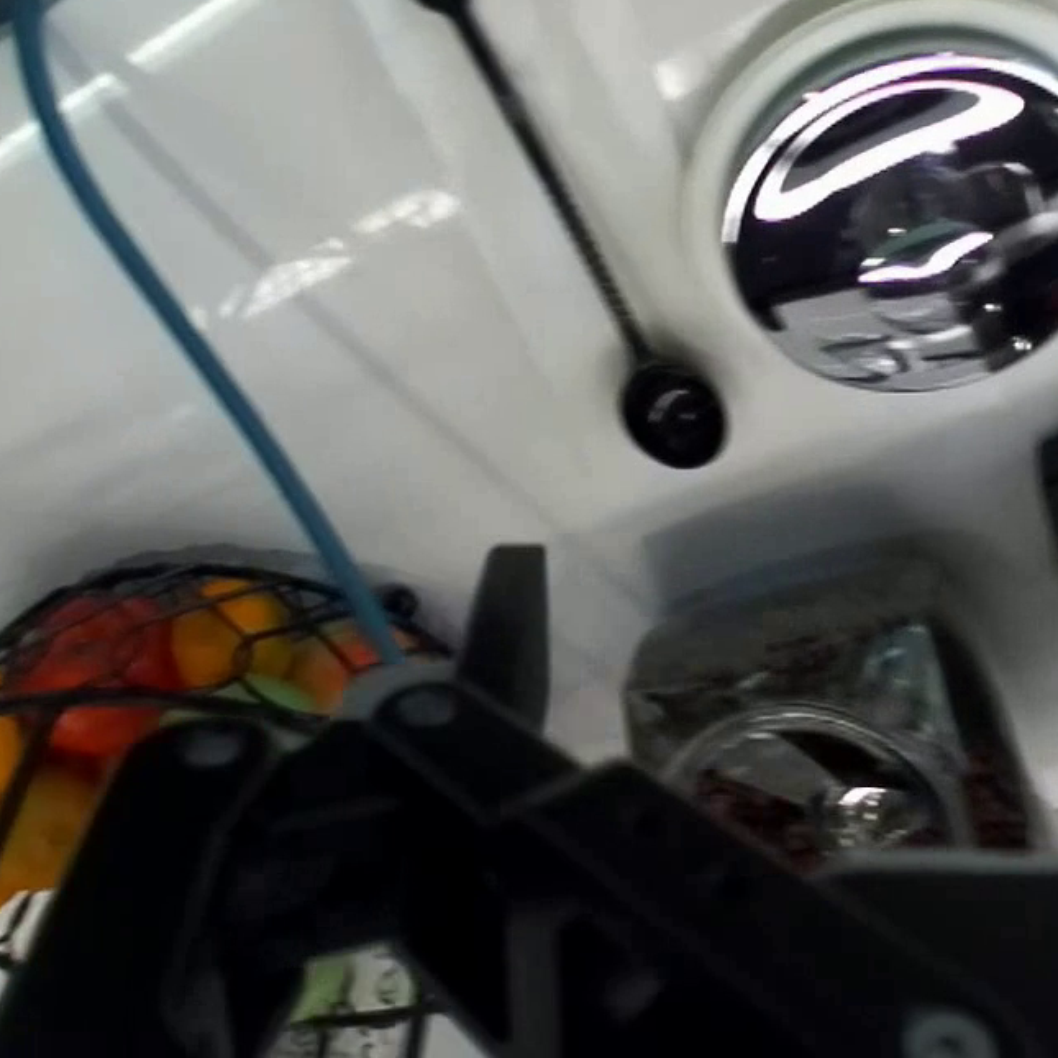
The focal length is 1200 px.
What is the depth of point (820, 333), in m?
0.409
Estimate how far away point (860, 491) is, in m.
0.503
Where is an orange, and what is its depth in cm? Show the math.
Position in the image: (241, 620)
Endpoints: (170, 639), (286, 622)
Size in pixels = sqrt((286 - 170)^2 + (639 - 622)^2) = 117 px
True size ≈ 4.7 cm
Depth = focal length * true size / size in pixels = 1200 * 4.7 / 117 = 48.2 cm
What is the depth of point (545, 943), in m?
0.096
